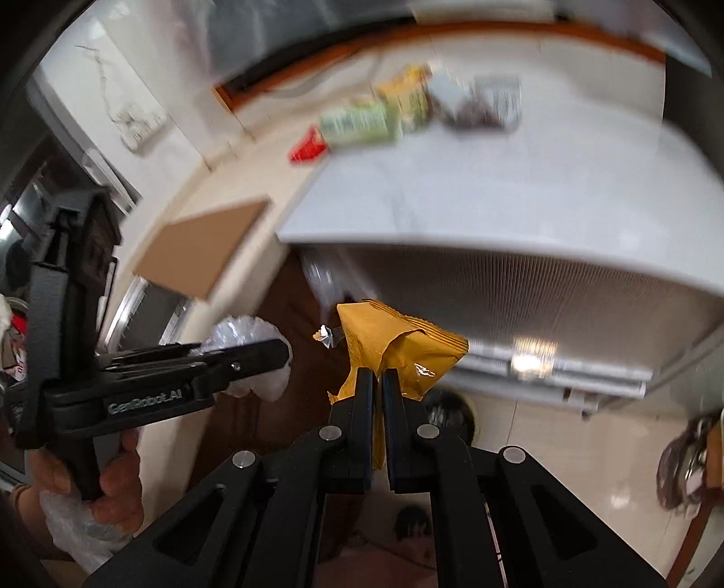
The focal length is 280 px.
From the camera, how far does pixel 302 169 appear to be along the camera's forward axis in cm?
37.8

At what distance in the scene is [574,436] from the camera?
0.67 meters

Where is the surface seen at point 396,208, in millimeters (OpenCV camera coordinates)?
(26, -97, 259)

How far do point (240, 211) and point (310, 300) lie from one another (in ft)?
0.58

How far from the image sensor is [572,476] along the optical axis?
60.2 centimetres

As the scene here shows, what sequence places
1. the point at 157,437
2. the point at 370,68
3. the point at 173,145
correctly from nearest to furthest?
the point at 157,437 → the point at 370,68 → the point at 173,145

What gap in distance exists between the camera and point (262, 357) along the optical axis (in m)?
0.15

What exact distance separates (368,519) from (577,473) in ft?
2.38

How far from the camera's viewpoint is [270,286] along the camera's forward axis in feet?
1.14

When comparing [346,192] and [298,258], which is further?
[298,258]

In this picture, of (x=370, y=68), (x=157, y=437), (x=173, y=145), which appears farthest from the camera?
(x=173, y=145)

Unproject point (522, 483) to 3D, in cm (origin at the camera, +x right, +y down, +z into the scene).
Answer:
(3.9, 4.4, 5.3)

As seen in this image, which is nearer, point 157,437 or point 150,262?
point 157,437

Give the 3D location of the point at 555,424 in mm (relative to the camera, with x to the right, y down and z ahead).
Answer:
(618, 383, 718)

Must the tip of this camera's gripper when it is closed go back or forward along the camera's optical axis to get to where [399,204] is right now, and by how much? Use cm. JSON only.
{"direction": "forward", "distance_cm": 13.2}

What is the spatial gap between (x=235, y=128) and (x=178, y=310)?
2.038 ft

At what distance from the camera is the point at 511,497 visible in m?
0.05

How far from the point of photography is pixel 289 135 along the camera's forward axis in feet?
1.70

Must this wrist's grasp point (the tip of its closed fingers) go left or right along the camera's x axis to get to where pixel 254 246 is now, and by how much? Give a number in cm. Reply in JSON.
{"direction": "left", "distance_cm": 14.0}

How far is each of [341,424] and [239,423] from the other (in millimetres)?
313

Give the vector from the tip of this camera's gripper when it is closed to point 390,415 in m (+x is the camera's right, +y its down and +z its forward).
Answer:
(0.006, -0.001, -0.041)

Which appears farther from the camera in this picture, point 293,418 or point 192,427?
point 293,418

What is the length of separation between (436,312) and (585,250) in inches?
10.73

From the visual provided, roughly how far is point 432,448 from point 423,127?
403 millimetres

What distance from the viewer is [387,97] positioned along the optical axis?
32.4 cm

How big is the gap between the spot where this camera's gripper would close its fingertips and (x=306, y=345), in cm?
33.3

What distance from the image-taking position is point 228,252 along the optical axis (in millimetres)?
321
